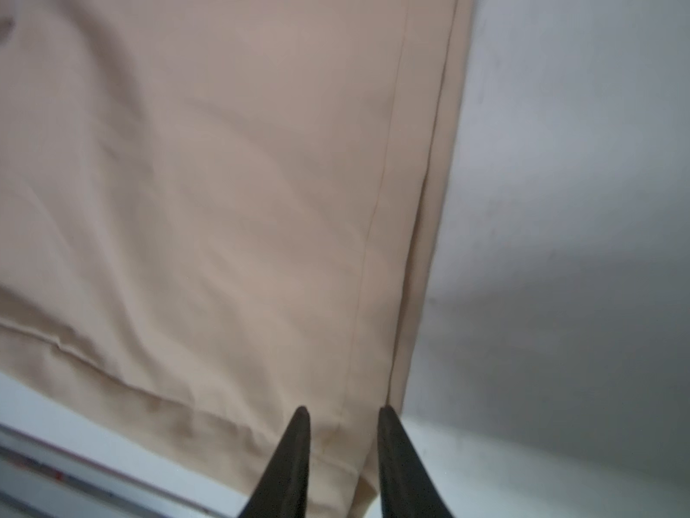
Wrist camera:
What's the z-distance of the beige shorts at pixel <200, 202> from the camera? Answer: 167 millimetres
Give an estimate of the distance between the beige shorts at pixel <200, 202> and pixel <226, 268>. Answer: 40 millimetres
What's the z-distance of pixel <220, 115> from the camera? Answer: 169 millimetres
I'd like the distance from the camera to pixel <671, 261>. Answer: 121 millimetres
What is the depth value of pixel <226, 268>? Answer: 161 millimetres
